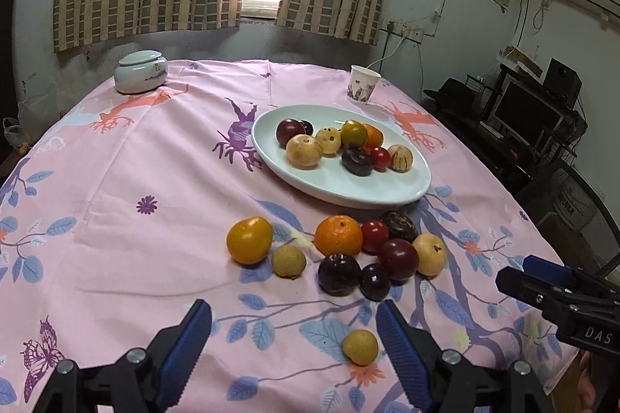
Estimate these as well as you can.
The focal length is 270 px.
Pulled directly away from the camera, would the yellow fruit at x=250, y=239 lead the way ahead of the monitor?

no

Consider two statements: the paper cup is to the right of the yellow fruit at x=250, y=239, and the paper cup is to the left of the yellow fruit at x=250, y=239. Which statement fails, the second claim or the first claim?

the second claim

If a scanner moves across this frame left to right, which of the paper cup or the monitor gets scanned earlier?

the paper cup

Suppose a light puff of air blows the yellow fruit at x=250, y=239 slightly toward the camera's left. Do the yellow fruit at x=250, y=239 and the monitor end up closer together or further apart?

further apart

